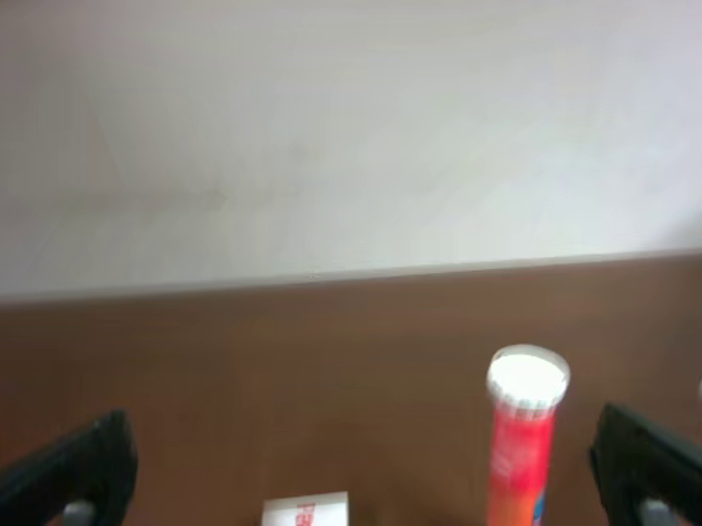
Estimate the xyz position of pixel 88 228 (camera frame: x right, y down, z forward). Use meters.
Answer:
(-0.333, -0.044, 0.613)

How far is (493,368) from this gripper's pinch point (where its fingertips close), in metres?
0.141

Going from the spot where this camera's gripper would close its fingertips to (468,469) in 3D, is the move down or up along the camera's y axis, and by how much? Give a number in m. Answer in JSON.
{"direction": "down", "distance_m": 0.114}

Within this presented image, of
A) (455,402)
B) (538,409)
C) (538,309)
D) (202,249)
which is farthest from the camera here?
(202,249)

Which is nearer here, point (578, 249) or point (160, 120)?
point (160, 120)

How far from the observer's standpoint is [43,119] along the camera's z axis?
56.2 cm

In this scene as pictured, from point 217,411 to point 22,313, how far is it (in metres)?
0.371

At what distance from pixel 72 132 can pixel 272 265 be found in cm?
28.3

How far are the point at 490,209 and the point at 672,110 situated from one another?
0.253 meters

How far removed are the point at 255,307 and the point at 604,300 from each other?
0.419 meters

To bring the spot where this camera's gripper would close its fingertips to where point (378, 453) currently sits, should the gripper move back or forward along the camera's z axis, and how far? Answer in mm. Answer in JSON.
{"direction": "forward", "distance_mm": 261}

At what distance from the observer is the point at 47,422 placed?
41.8 cm

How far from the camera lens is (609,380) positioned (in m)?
0.411

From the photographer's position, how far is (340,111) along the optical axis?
56.7 cm

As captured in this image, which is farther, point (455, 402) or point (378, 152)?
point (378, 152)

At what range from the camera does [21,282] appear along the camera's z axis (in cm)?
63.9

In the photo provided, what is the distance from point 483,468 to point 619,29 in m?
0.515

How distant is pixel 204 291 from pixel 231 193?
13.9cm

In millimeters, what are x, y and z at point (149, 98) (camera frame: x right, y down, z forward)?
(-233, -191, 557)

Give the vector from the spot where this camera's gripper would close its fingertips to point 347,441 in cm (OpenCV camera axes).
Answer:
(-0.5, 10.6, 27.5)

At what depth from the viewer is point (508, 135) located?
0.582 metres

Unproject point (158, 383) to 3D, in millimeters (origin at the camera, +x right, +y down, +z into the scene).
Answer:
(-184, 116, 460)

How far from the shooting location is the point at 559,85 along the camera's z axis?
56.1 cm

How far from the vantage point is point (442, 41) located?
54.1cm

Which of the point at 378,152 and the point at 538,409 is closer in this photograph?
the point at 538,409

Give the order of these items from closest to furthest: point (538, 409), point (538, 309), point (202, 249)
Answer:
point (538, 409) < point (538, 309) < point (202, 249)

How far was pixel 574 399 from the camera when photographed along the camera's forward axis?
0.393 metres
